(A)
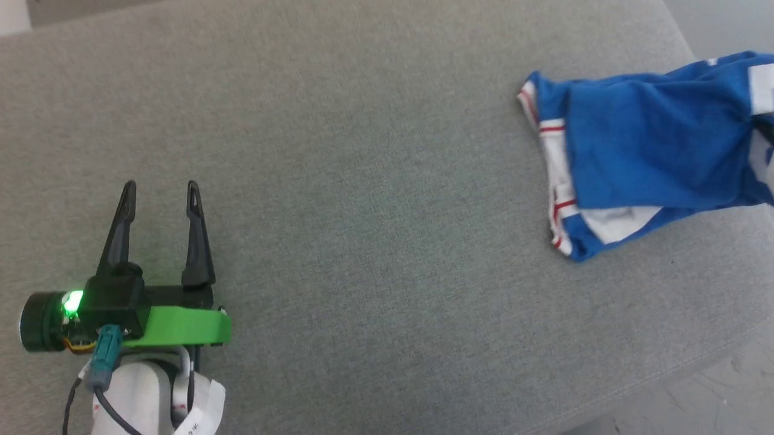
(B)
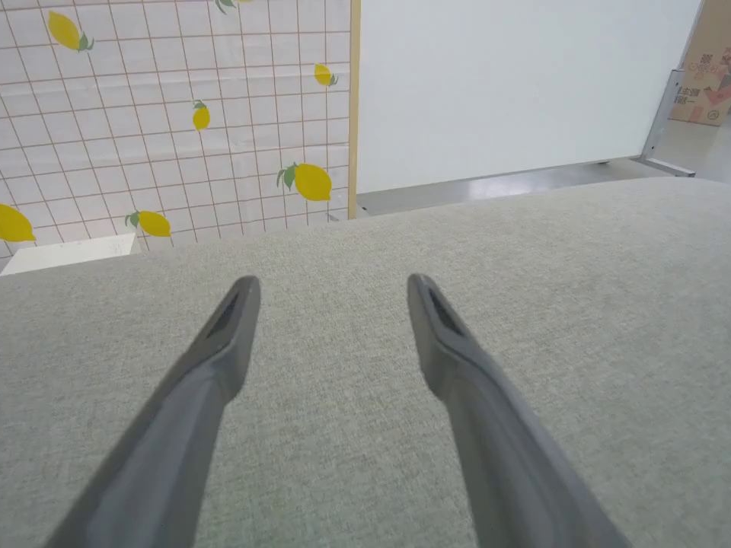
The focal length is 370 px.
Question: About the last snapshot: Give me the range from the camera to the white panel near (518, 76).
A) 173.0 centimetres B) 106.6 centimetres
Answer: B

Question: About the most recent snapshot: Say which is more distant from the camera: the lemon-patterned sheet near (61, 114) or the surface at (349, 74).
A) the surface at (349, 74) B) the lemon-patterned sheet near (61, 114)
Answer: A

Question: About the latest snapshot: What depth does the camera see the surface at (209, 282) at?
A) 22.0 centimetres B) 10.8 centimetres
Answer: A

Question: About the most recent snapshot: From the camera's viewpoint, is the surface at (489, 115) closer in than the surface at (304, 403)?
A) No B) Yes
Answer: A

